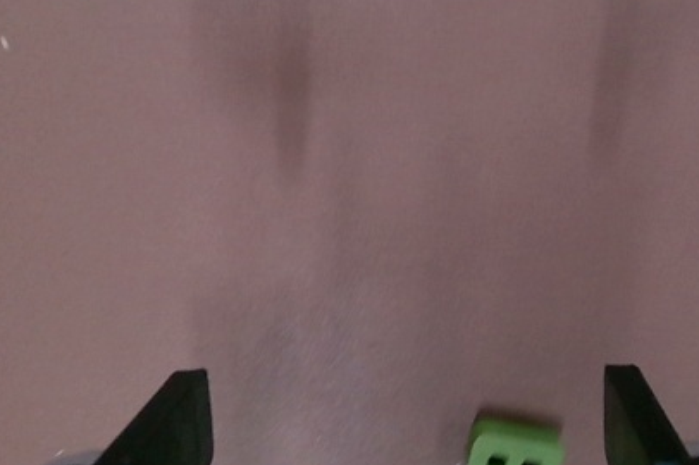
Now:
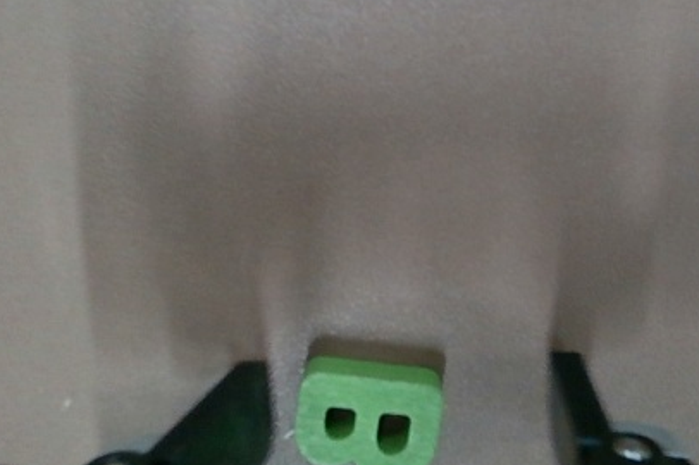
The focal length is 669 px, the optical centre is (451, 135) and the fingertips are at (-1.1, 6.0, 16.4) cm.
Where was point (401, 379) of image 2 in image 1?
[536, 438]
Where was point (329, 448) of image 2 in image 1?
out of view
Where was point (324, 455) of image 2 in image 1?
out of view
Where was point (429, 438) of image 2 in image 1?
out of view
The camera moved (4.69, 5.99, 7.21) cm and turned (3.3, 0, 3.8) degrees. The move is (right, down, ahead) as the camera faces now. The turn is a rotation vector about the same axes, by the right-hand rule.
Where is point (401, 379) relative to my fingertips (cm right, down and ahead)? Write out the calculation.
In image 1: (536, 438)
Lens distortion: small
With the camera's turn undone = (536, 438) rotated by (-3.3, 0, -3.8) degrees = (560, 479)
Shift in x = 560 − 401 = 159 px
Pixels from centre = 560 − 451 = 109 px
Depth = (focal length × move right − pixels from centre × move ahead) / shift = (669 × 4.69 − 109 × 7.21) / 159 = (3137.61 − 785.89) / 159 = 2351.72 / 159 = 14.8 cm
Right of the camera = (x − centre x) × depth / focal length = (401 − 451) × 14.8 / 669 = -1.1 cm
Down from the camera = (y − centre y) × depth / focal length = (379 − 135) × 14.8 / 669 = 5.4 cm
From the fingertips = (right, down, depth) − fingertips = (-1.1, 5.4, 14.8) − (-1.1, 6.0, 16.4) = (0.0, -0.6, -1.6) cm
Between the fingers? yes
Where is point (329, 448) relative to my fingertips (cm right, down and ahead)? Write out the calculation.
In image 1: out of view, so can't triangulate
Estimated depth ≈ 14.4 cm
Right of the camera = (x − centre x) × depth / focal length = (329 − 451) × 14.4 / 669 = -2.6 cm
Down from the camera = (y − centre y) × depth / focal length = (448 − 135) × 14.4 / 669 = 6.7 cm
From the fingertips = (right, down, depth) − fingertips = (-2.6, 6.7, 14.4) − (-1.1, 6.0, 16.4) = (-1.5, 0.7, -2.0) cm
Between the fingers? yes
